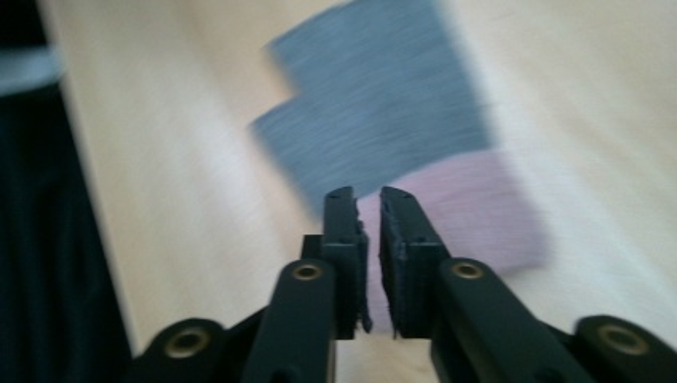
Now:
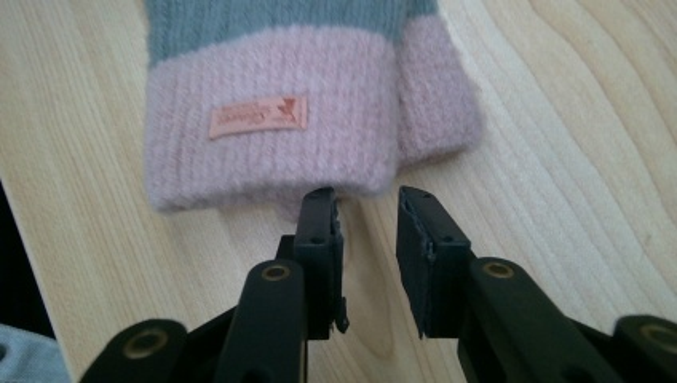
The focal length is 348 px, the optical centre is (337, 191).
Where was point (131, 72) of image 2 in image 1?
[226, 194]
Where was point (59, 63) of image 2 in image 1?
[167, 188]
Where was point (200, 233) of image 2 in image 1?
hidden
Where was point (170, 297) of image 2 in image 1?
out of view
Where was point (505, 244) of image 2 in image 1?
hidden
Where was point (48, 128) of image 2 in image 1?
[156, 243]
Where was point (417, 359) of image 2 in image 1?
out of view
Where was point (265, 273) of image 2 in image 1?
on the gripper
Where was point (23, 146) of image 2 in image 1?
[134, 259]
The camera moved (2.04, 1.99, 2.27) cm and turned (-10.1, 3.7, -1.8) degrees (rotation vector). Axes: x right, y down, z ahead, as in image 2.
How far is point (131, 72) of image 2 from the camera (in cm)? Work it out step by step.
Match in image 1: (226, 194)
Lens distortion: small
Corrected for the turn = (226, 194) rotated by (10.1, -3.7, 1.8) degrees = (200, 127)
Parallax in x = 200 - 131 = 69 px
Pixels from centre = 200 - 337 = -137 px
Depth = (focal length * move right - pixels from centre * move ahead) / parallax = (348 * 2.04 - (-137) * 2.27) / 69 = (709.92 - (-310.99)) / 69 = 1020.91 / 69 = 14.8 cm
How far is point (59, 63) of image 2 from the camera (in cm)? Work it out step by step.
Match in image 1: (167, 188)
Lens distortion: small
Corrected for the turn = (167, 188) rotated by (10.1, -3.7, 1.8) degrees = (136, 119)
Parallax in x = 136 - 59 = 77 px
Pixels from centre = 136 - 337 = -201 px
Depth = (focal length * move right - pixels from centre * move ahead) / parallax = (348 * 2.04 - (-201) * 2.27) / 77 = (709.92 - (-456.27)) / 77 = 1166.19 / 77 = 15.1 cm
